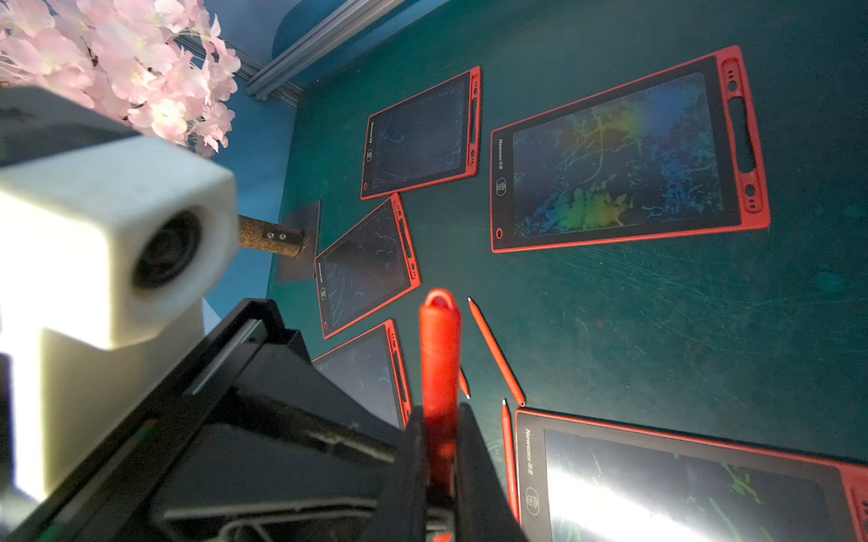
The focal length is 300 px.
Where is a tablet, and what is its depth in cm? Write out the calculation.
Position in the image: (640, 162)
Edges: (615, 88), (631, 239)
Apparent size = √((631 - 615)² + (239 - 88)²) = 152 px
Physical size ≈ 14.4 cm
Distance = focal length × physical size / apparent size = 300 × 14.4 / 152 = 28.4 cm
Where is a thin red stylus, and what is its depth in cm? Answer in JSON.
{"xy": [504, 411], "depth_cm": 31.4}
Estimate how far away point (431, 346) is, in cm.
7.4
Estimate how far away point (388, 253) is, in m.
0.453
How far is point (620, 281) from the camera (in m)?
0.273
